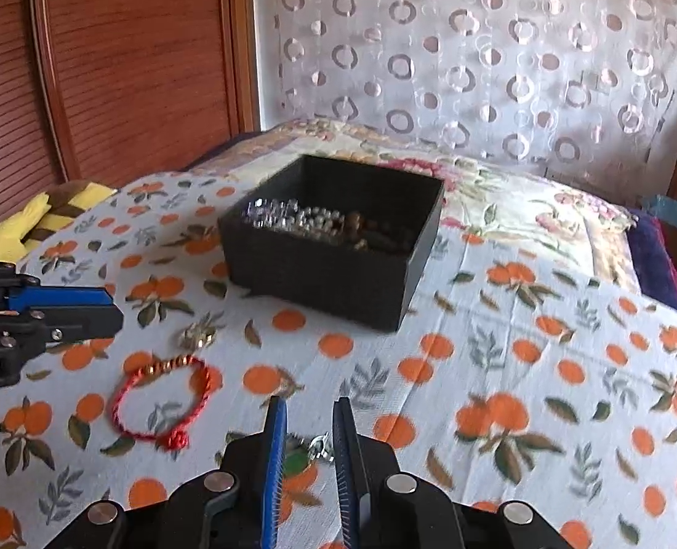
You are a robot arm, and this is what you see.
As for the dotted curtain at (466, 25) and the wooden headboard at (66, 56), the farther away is the dotted curtain.
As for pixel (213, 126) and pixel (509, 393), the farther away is pixel (213, 126).
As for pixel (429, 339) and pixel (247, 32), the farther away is pixel (247, 32).
